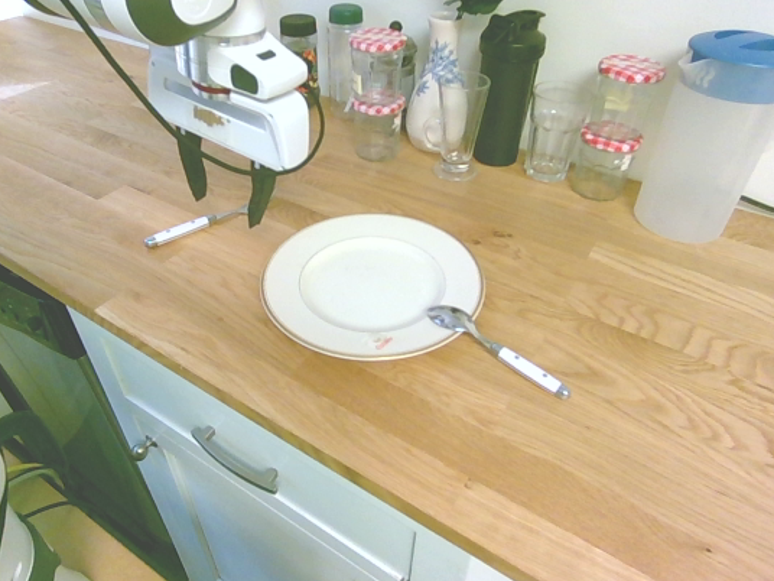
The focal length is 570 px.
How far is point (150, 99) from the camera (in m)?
0.63
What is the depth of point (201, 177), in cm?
67.4
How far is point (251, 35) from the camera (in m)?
0.53
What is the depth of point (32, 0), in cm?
46.5
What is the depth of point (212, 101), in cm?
58.3
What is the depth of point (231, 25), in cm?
51.0
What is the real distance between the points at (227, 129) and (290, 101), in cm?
8.5
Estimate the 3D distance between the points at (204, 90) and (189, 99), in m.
0.04
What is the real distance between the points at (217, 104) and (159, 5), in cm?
17.0
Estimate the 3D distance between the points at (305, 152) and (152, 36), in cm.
18.8
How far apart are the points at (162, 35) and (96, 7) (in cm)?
5.3
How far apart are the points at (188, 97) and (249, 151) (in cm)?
8.8
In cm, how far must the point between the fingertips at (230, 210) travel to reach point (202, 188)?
4.3
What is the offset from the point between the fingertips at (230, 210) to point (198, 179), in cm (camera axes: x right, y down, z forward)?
-3.5, -3.5, -0.9
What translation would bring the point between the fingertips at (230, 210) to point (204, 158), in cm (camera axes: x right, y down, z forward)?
-2.7, -5.9, -1.6
